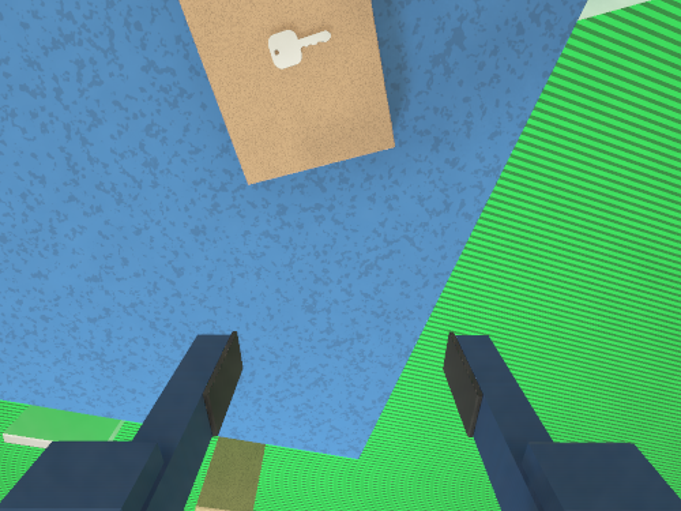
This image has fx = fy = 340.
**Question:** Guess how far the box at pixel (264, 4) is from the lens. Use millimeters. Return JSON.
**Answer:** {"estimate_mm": 282}

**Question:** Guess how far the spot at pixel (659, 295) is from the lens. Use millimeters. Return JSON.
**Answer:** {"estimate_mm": 1429}

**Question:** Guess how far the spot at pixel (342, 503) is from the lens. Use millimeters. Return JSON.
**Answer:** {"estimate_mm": 2046}

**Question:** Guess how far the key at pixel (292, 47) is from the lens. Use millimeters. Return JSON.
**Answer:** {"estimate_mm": 292}

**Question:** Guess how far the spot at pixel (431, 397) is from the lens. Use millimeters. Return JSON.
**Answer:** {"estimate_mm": 1666}

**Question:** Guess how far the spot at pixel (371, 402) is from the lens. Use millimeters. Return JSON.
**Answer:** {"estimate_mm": 526}

